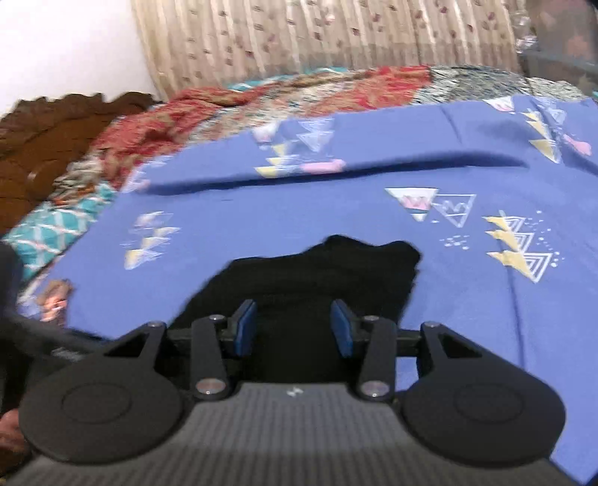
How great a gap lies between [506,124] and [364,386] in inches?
21.01

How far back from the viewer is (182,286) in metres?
0.331

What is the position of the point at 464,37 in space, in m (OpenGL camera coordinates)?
(0.685, 0.875, -0.743)

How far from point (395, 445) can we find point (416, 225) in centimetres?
29.7

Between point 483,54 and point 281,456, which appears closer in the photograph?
point 281,456

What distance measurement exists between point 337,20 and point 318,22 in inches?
3.33

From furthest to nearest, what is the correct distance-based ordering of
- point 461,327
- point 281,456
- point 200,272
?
point 200,272 → point 461,327 → point 281,456

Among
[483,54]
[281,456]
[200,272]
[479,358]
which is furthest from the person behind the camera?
[483,54]

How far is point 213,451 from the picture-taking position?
0.038m

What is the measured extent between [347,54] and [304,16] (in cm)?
26.2

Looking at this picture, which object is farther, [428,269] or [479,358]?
[428,269]

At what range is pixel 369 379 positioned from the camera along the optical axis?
6.1cm

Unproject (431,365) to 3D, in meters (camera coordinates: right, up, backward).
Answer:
(0.037, -0.032, -0.066)

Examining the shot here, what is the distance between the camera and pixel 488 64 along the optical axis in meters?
0.775

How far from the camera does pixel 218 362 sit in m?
0.068

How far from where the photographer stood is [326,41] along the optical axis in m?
0.950

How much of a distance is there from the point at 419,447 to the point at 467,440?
10 millimetres

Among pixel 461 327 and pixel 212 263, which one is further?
pixel 212 263

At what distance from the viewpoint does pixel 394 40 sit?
870 mm

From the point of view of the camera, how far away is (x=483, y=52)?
0.748 metres

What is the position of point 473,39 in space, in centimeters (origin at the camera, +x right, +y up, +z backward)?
(72.7, 86.8, -72.9)

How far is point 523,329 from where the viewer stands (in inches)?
6.74

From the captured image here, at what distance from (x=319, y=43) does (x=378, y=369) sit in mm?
1286
